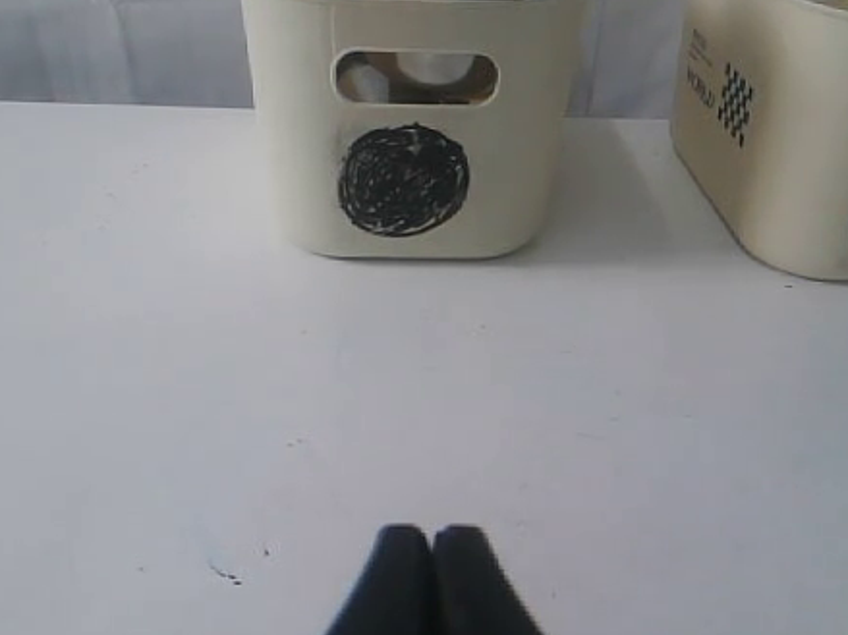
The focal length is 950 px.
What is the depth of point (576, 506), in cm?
36.6
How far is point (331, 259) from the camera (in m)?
0.518
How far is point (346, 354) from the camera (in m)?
0.446
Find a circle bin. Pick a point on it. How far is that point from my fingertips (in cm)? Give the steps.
Where the fingertips would meet: at (430, 594), depth ≈ 12.0 cm
Circle bin: at (375, 180), depth ≈ 48.0 cm
Forward = object depth − fingertip depth = 48.0 − 12.0 = 36.0 cm
Right of the fingertips ≈ -2.3 cm
Down from the fingertips ≈ -11.3 cm
Straight-line distance = √(forward² + right² + down²) = √(36.0² + (-2.3)² + (-11.3)²) = 37.8 cm
